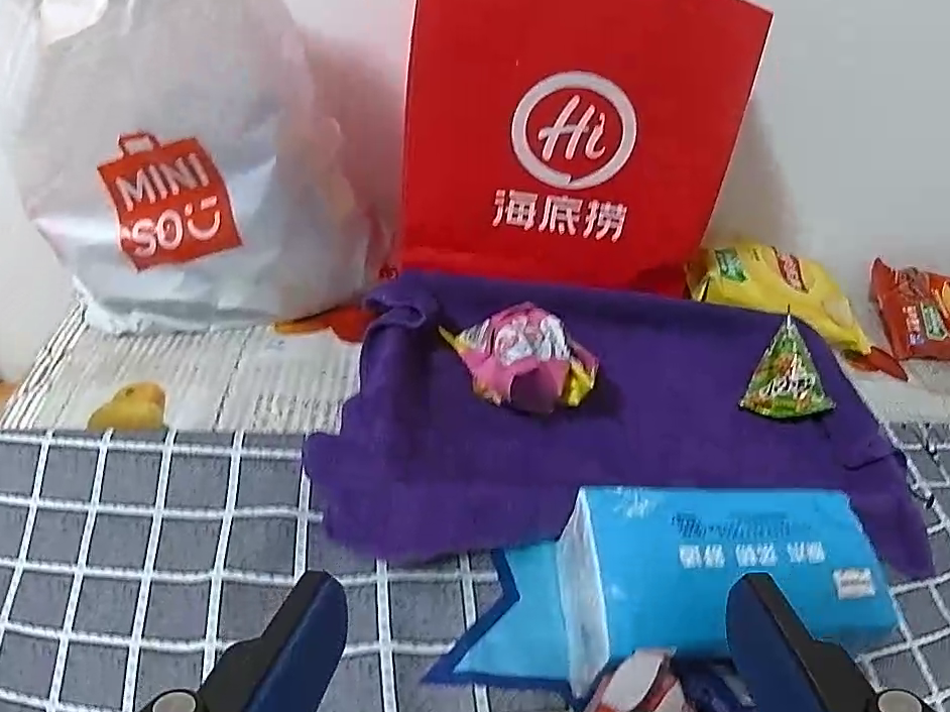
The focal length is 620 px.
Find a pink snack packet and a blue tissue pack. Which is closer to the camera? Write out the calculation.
Pink snack packet: pixel (524, 355), depth ≈ 33.0 cm
Blue tissue pack: pixel (711, 577), depth ≈ 25.7 cm
Comparison: 25.7 < 33.0
Answer: blue tissue pack
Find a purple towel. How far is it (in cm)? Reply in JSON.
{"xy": [509, 456], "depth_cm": 36.6}
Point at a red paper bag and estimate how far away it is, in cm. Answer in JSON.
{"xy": [580, 123], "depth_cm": 38.0}
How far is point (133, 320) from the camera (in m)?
0.39
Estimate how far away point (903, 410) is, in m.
0.48
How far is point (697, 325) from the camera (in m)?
0.48
